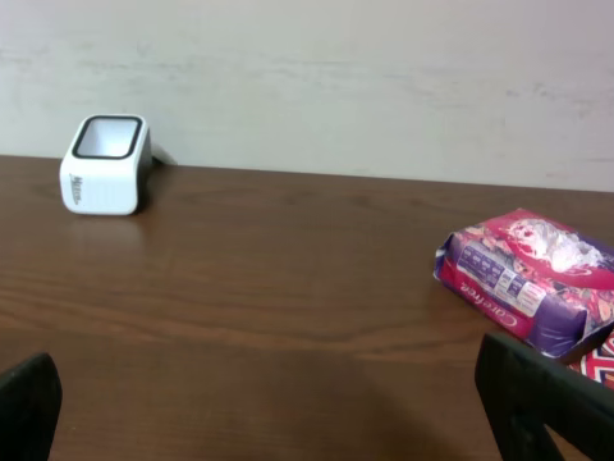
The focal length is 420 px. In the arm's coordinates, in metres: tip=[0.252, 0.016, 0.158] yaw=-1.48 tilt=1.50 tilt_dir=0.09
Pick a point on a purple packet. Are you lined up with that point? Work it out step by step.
Purple packet: at (543, 277)
Where the gripper would land, going straight down: below the picture
Offset right in the picture ≈ 0.220 m
Offset up in the picture ≈ 0.191 m
Picture right, in the arm's axes = (cos(yaw), sin(yaw)) = (cos(-1.48), sin(-1.48)) = (0.091, -0.996)
Picture up, in the arm's axes = (-sin(yaw), cos(yaw)) = (0.996, 0.091)
Move = offset right * picture right + offset up * picture up = 0.220 * (0.091, -0.996) + 0.191 * (0.996, 0.091) = (0.210, -0.202) m
Target = tip + move = (0.252, 0.016) + (0.210, -0.202) = (0.462, -0.186) m
Distance to move = sqrt(0.210^2 + (-0.202)^2) = 0.291 m
Lined up (within 0.02 m)? 0.291 >= 0.02, so no
